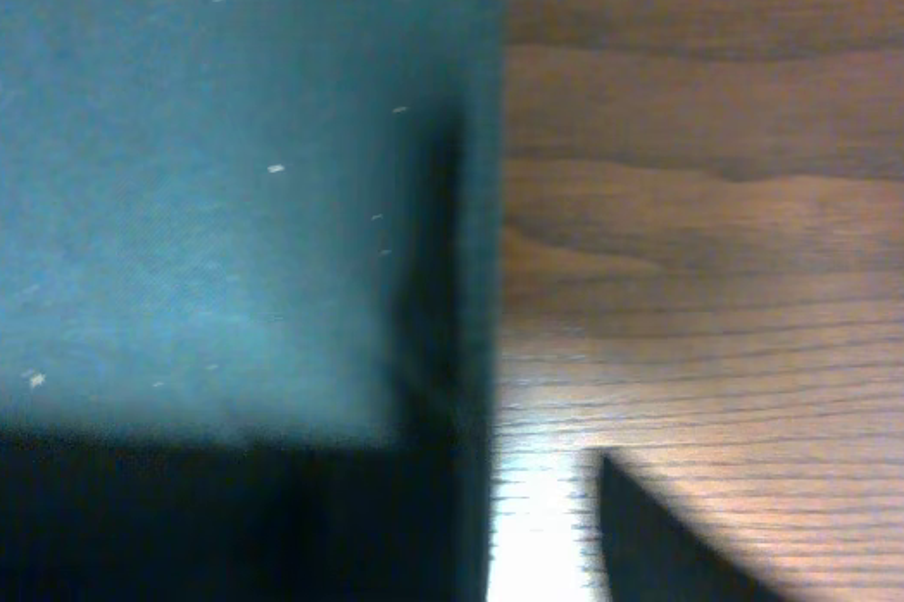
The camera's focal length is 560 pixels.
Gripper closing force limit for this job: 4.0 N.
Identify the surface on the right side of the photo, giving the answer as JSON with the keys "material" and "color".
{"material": "wood or wood-look", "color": "brown"}
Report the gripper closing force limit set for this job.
The gripper closing force limit is 4.0 N.
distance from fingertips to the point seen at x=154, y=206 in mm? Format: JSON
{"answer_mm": 94}
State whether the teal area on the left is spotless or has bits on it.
The teal area has a few small pale bits on it.
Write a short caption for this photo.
A blurry close-up shows a teal surface with dark shadowed areas beside brown wood grain.
